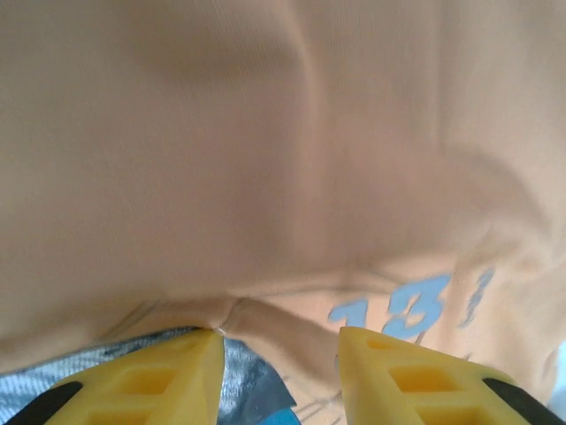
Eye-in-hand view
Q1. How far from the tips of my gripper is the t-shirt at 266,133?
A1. 5.7 centimetres.

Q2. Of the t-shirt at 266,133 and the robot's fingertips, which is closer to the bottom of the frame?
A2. The robot's fingertips.

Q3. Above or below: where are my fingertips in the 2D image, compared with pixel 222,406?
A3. Above.

